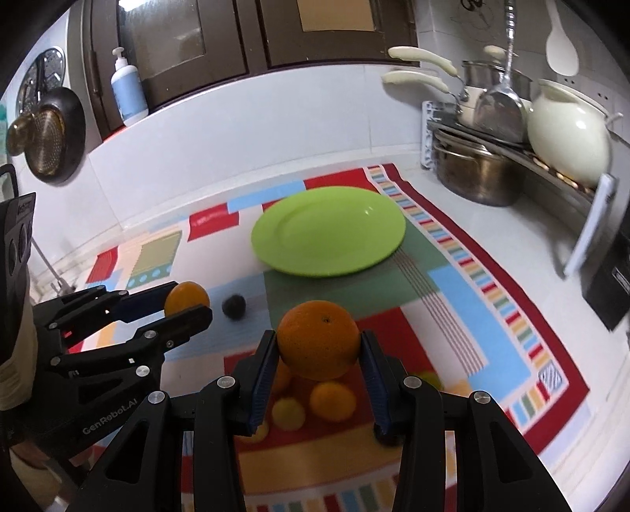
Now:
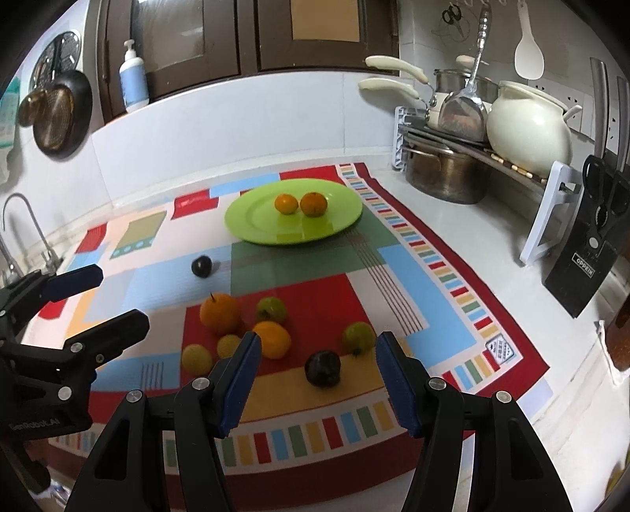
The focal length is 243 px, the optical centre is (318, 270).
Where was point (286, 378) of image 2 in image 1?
[352, 438]
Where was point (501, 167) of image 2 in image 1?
[545, 173]
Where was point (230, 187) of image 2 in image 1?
[251, 199]
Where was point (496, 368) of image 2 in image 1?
[547, 399]
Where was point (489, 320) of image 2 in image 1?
[541, 347]
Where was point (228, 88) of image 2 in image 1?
[236, 89]
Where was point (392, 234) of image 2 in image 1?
[440, 252]
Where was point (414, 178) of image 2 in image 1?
[449, 180]
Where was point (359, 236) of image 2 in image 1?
[406, 257]
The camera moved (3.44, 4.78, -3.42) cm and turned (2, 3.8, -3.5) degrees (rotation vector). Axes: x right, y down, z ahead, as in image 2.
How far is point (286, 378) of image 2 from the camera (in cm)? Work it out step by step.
In image 1: (352, 438)
Lens distortion: too large to triangulate
Depth: about 18.6 cm
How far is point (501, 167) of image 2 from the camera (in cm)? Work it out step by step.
In image 1: (545, 173)
Lens distortion: too large to triangulate
Depth: about 25.5 cm
